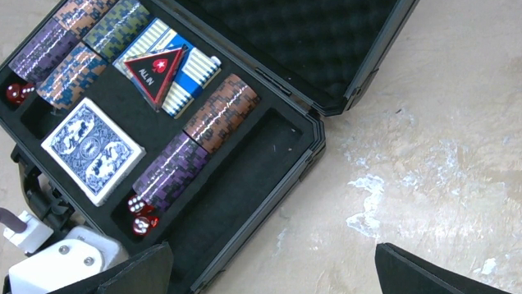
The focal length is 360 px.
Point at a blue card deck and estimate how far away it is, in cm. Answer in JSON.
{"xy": [89, 146], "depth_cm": 33.9}
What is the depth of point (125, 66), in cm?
34.6
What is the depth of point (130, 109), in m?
0.346
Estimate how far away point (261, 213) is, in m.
0.309
